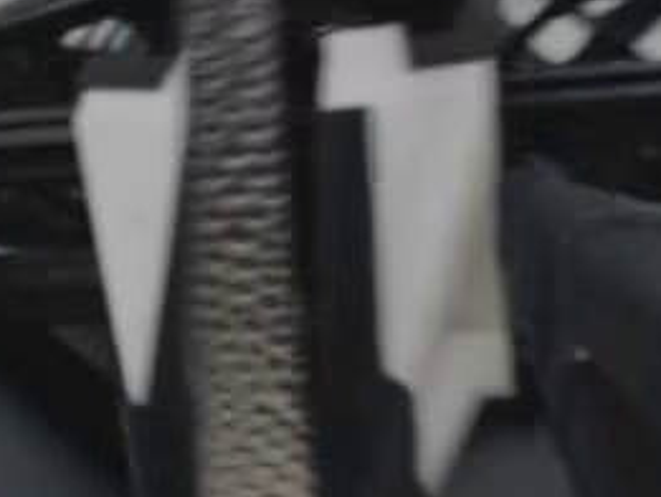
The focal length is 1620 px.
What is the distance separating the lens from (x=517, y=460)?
564 millimetres

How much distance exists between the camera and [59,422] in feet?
1.795

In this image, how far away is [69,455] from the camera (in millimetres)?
536

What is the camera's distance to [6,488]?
521 mm

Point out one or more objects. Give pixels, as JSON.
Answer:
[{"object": "fork", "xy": [241, 371]}]

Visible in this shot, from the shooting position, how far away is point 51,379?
1.847 feet

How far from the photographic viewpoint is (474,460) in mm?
562
